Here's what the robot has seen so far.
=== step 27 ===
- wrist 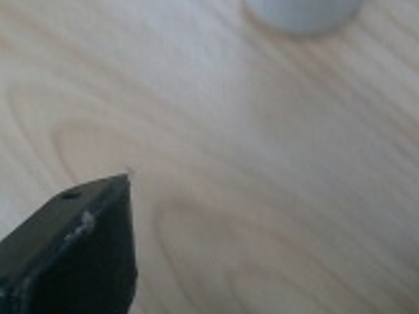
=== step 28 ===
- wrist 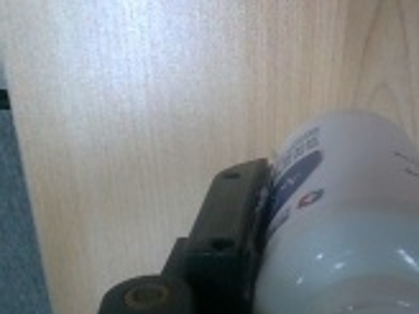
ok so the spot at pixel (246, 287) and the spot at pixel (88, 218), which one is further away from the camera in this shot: The spot at pixel (88, 218), it's more distant.
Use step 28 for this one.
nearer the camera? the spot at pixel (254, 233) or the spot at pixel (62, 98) The spot at pixel (254, 233) is nearer the lens.
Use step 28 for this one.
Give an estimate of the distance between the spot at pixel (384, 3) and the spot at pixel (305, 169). About 102 mm, straight-line.
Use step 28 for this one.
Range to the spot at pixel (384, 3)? 170 mm, roughly.
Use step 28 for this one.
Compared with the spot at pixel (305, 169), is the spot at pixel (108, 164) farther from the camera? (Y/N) Y
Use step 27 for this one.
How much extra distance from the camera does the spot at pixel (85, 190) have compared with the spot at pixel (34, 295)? Just about 25 mm.
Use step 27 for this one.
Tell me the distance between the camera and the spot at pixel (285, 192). That's 123 mm.
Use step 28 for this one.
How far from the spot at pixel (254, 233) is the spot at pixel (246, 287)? roughly 11 mm
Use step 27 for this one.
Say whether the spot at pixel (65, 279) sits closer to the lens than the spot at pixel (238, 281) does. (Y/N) Y
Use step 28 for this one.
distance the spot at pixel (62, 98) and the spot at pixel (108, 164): About 27 mm apart.
